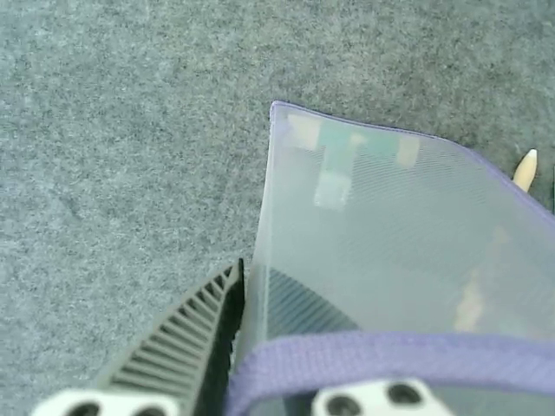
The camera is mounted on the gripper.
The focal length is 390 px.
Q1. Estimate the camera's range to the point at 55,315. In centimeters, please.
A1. Approximately 25cm.

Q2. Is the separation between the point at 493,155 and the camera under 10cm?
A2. no

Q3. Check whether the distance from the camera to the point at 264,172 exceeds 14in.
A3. no

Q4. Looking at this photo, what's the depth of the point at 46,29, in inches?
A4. Its depth is about 10in.

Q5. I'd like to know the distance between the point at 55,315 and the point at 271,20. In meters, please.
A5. 0.24m or so.

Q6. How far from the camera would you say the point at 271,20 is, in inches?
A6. Roughly 10in.

